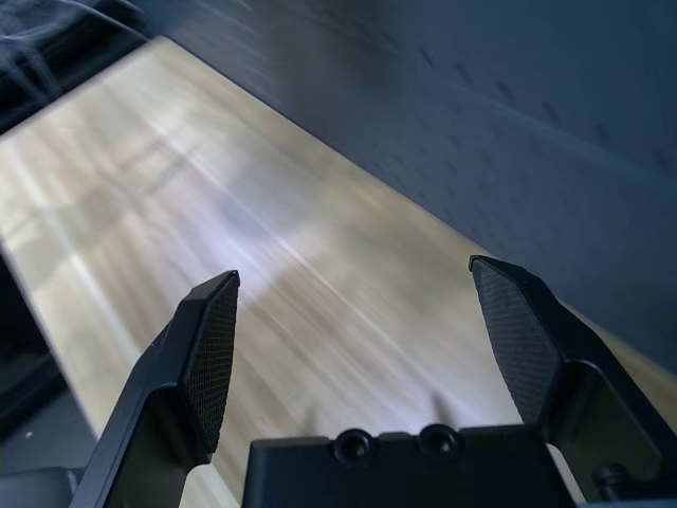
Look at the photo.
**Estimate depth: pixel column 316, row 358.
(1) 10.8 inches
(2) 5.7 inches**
1

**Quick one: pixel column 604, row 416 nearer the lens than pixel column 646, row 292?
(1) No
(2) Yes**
2

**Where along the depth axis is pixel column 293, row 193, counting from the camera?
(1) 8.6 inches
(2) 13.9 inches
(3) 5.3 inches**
2

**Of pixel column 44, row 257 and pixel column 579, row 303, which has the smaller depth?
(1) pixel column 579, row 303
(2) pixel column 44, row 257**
1

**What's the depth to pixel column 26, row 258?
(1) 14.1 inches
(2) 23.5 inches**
1

